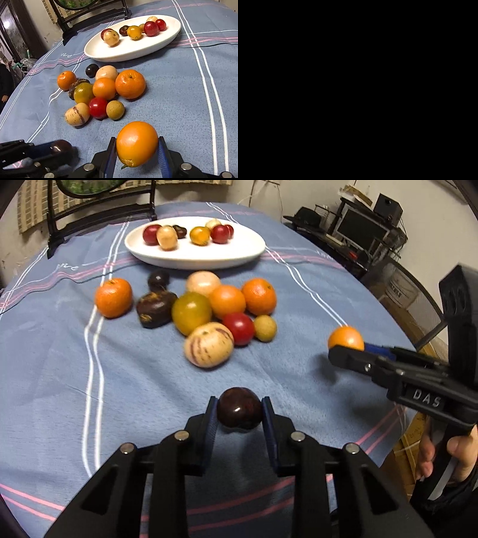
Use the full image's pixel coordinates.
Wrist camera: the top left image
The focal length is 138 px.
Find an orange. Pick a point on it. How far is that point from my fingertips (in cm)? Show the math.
Where the fingertips would meet: at (139, 144), depth ~ 12.9 cm
Orange: at (137, 146), depth ~ 10.0 cm
Forward = object depth - fingertip depth = 10.0 - 12.9 = -2.9 cm
Right of the fingertips ~ -0.2 cm
Down from the fingertips ~ -0.6 cm
Straight-line distance = sqrt(forward**2 + right**2 + down**2) = sqrt((-2.9)**2 + (-0.2)**2 + (-0.6)**2) = 3.0 cm
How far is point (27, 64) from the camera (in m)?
1.048
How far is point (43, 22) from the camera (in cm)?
115.0
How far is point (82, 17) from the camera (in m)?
1.129
